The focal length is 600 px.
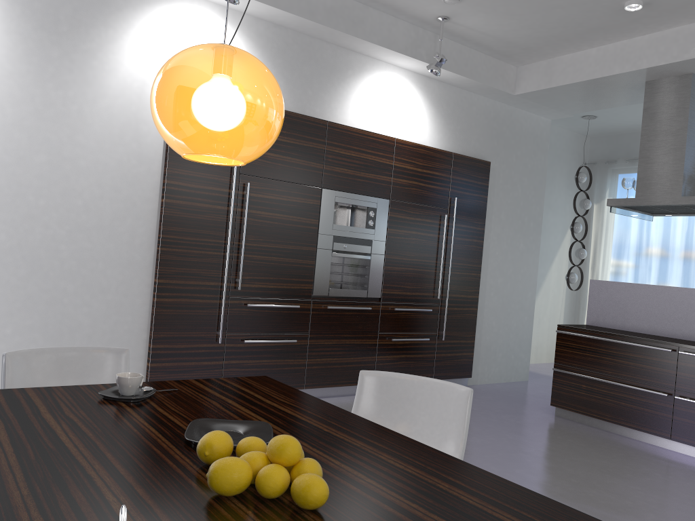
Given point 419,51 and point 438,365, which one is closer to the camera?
point 419,51

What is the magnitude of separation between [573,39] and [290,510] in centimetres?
551

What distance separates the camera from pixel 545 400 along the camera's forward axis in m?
6.28

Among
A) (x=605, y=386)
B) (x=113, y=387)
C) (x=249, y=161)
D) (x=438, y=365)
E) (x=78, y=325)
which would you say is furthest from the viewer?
(x=438, y=365)

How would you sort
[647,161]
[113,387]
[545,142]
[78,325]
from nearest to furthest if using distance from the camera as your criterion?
1. [113,387]
2. [78,325]
3. [647,161]
4. [545,142]

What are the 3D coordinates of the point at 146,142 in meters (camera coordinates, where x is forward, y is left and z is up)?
(4.48, 1.49, 0.88)

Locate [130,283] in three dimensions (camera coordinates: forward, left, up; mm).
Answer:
(4462, 1608, -169)

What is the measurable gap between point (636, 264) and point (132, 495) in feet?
28.3

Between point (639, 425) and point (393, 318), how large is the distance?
2317 mm

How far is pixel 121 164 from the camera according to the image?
4.38 metres

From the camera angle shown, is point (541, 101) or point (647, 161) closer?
point (647, 161)

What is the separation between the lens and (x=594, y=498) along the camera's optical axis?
3.58 m

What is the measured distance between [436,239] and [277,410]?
4.48 meters

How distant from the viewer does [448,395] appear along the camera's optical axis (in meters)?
2.54

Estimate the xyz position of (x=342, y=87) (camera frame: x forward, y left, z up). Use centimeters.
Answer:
(549, 5, 158)

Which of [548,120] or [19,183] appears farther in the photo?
[548,120]

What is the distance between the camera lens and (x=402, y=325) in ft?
19.7

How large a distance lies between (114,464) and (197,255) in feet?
11.3

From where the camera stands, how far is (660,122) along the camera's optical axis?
5518 mm

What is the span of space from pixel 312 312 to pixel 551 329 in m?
5.02

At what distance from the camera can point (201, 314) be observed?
4739mm

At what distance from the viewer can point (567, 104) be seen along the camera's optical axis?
6644 millimetres

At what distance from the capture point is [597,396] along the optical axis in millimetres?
5257
